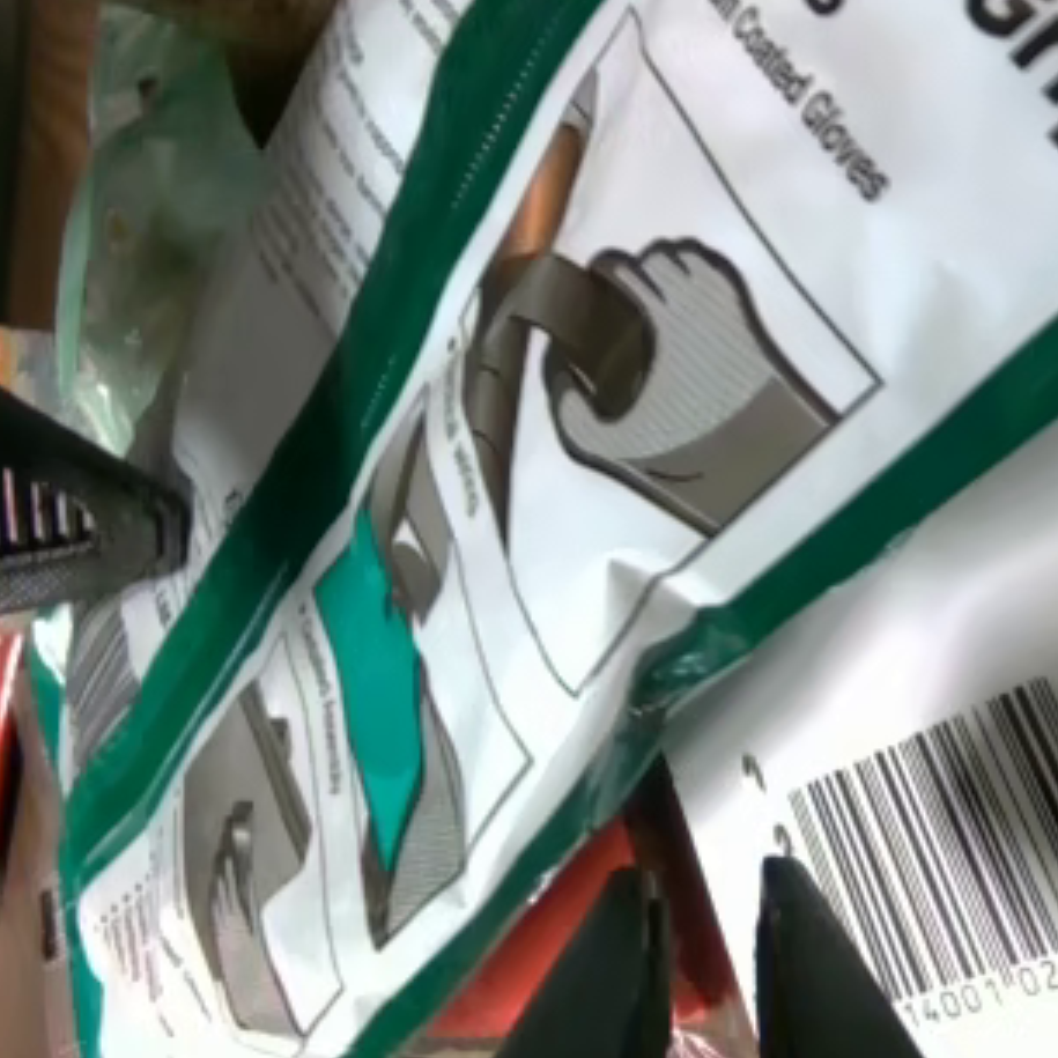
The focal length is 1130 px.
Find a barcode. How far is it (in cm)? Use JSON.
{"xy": [962, 848], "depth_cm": 11.3}
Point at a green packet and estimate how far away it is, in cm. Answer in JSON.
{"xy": [841, 171], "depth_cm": 10.2}
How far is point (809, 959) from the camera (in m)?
0.07
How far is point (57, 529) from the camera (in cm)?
18.2
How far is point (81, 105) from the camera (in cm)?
35.0
